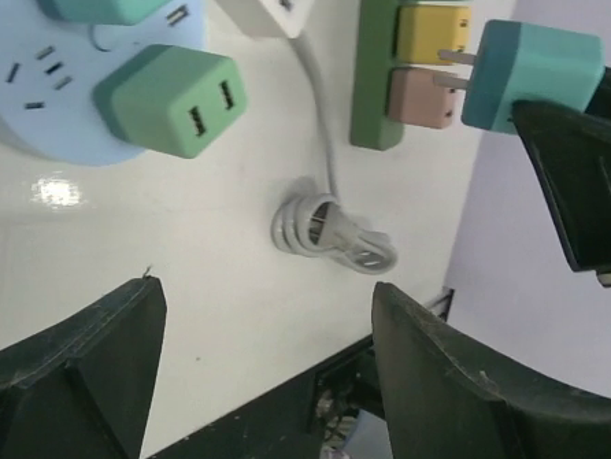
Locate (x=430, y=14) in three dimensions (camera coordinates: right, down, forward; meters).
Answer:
(0.088, -0.152, 0.381)

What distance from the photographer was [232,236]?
35.4cm

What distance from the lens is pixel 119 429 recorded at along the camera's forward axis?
0.108m

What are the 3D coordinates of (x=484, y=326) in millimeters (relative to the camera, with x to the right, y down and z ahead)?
(273, 149, 831)

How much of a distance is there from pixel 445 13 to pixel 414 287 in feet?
1.302

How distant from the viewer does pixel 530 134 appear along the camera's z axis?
0.708 ft

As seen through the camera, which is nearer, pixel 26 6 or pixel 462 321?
pixel 26 6

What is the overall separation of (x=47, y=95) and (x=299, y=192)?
235mm

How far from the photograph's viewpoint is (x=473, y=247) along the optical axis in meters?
0.826

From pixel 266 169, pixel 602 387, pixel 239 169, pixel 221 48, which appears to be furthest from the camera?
pixel 602 387

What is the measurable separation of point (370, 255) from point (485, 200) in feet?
1.258

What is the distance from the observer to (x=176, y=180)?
0.298m

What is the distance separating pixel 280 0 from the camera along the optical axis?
291 mm

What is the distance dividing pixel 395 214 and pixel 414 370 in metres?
0.487

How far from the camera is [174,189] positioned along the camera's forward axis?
29.9 cm

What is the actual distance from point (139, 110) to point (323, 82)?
22.3 centimetres

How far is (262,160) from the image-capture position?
1.179ft

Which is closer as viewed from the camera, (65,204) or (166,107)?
(166,107)

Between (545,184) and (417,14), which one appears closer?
(545,184)

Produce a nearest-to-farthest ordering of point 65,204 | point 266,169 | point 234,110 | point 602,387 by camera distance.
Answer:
point 234,110 < point 65,204 < point 266,169 < point 602,387

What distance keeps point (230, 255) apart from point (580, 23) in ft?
2.033

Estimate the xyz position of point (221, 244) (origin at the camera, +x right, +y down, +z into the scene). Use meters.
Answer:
(-0.055, 0.010, 0.347)

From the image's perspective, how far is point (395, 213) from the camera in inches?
22.64
